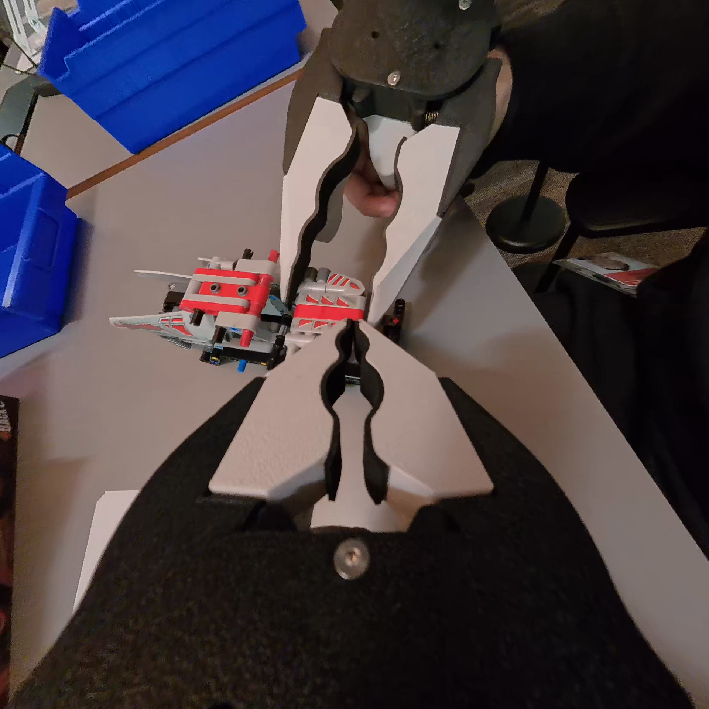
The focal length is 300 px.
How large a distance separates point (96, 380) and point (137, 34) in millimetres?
369

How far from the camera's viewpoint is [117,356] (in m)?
0.286

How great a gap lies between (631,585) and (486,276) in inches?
7.41

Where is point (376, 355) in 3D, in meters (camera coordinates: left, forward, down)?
(-0.008, 0.108, 0.000)

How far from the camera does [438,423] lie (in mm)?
81

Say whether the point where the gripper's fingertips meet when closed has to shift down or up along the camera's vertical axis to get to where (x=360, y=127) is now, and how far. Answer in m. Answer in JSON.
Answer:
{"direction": "up", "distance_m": 0.114}

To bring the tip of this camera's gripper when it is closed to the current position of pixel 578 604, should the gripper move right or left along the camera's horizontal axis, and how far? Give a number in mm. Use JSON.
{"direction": "right", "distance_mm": 36}

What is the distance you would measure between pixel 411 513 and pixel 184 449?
0.189 feet

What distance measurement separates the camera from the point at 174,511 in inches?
2.37

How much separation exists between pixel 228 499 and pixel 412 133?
7.21 inches

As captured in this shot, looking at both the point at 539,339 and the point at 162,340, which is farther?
the point at 162,340

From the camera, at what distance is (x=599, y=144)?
22.2 cm

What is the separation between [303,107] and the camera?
14.8 cm

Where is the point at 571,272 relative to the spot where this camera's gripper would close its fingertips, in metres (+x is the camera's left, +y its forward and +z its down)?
(-0.226, 0.157, -0.071)

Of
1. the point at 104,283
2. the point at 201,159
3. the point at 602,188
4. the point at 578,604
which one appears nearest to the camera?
the point at 578,604

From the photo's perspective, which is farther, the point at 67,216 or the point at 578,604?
the point at 67,216

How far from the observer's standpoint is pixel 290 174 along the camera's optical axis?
0.151 metres

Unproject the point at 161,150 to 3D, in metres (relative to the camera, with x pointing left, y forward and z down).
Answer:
(0.260, 0.400, -0.274)

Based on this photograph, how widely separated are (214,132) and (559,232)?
3.351ft

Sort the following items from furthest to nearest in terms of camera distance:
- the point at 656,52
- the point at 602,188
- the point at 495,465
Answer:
the point at 602,188, the point at 656,52, the point at 495,465

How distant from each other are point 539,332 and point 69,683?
0.753 feet

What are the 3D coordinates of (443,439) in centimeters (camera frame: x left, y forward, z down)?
(-2.3, 7.6, 2.2)

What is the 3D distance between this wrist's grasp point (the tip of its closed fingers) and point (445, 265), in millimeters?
118

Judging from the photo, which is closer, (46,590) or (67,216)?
(46,590)

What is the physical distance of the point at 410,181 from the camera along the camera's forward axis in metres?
0.141

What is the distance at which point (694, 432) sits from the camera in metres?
0.172

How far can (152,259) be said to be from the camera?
325 mm
